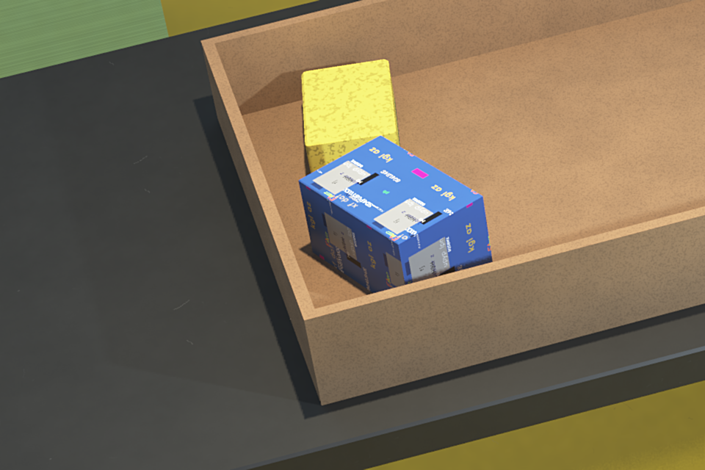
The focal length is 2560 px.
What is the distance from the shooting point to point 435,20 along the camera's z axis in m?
2.085

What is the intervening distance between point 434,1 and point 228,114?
8.70 inches

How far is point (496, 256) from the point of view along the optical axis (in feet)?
6.166

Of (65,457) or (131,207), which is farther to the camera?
(131,207)

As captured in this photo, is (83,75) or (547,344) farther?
(83,75)

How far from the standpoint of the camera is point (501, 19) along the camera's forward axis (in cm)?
209.9

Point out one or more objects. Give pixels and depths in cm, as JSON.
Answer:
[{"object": "sponge", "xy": [346, 109], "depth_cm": 199.9}]

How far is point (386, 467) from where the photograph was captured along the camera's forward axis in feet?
9.320

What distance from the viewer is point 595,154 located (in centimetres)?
196.8

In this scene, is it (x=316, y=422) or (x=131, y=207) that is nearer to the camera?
(x=316, y=422)

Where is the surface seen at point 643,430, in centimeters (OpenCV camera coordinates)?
(32.2, 21.6, 282.5)

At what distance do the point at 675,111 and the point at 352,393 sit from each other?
0.397 metres

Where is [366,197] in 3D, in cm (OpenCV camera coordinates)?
(1.0, -2.7, 184.7)

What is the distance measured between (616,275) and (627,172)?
0.189m

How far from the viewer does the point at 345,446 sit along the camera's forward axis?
5.711 ft

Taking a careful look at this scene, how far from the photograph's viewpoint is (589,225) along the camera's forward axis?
1.893 m

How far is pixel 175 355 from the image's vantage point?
1.847m

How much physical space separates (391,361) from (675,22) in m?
0.492
